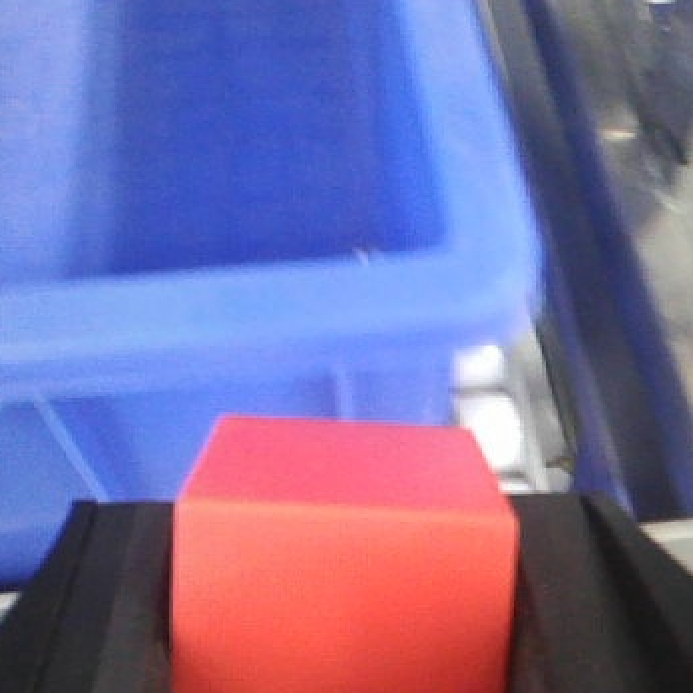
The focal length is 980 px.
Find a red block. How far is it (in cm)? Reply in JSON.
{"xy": [347, 550], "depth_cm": 9.4}
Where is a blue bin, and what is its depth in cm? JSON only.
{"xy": [100, 152], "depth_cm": 45.2}
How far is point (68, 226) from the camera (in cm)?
42.7
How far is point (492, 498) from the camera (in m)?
0.097
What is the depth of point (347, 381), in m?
0.228
